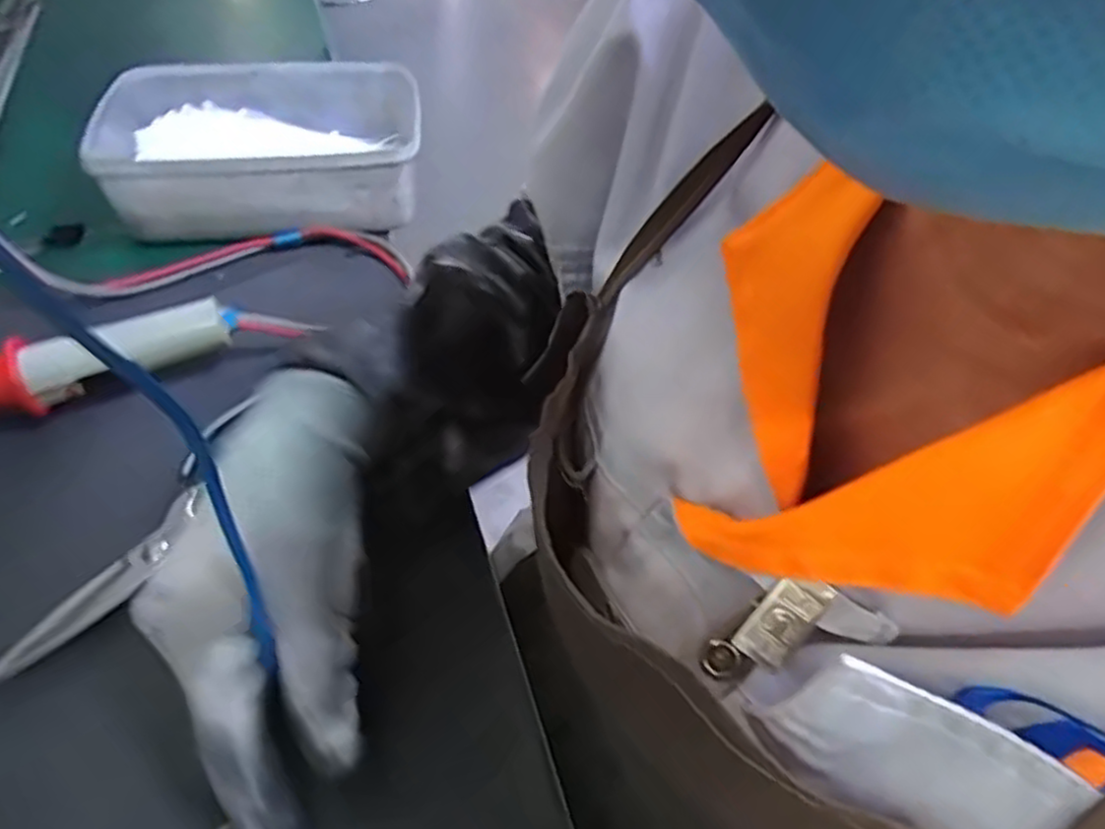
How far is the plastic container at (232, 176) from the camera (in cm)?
55.9
